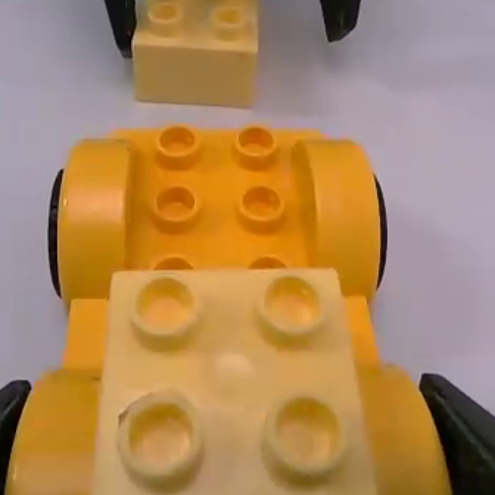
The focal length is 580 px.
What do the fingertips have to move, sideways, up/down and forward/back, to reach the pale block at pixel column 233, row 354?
Right 0.1 cm; up 2.4 cm; back 1.3 cm.

